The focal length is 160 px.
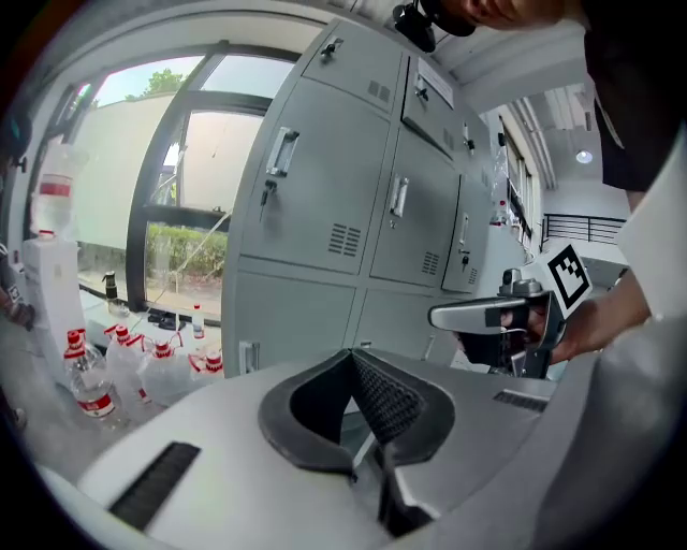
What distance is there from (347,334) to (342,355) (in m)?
0.30

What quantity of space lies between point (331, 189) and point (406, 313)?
382mm

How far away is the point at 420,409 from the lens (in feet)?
0.17

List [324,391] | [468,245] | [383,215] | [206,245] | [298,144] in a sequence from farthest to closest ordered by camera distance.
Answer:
1. [206,245]
2. [468,245]
3. [383,215]
4. [298,144]
5. [324,391]

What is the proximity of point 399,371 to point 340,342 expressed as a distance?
330 millimetres

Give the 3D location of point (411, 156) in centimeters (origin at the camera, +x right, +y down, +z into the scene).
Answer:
(18.1, -32.5, 37.3)

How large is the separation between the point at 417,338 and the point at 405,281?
21.1 centimetres

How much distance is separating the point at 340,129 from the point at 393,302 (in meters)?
0.45

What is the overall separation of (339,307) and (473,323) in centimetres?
27.6

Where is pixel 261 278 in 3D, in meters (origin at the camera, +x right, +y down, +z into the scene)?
(-0.164, 0.009, 0.292)

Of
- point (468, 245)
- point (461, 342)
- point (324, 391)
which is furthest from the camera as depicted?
point (468, 245)

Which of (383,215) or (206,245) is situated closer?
(383,215)

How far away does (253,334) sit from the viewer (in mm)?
298

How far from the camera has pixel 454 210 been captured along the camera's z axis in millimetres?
468

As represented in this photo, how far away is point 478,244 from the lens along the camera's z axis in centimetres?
55.3

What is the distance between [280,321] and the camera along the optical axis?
0.32 metres

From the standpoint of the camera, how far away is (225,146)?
0.68 metres

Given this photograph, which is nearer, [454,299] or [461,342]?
[461,342]

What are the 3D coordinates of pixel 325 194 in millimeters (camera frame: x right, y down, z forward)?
(-42, -163, 313)

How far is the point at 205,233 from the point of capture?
0.78 meters

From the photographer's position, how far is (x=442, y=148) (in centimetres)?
40.2

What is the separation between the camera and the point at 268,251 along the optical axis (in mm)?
291

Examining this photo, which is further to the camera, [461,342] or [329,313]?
[329,313]
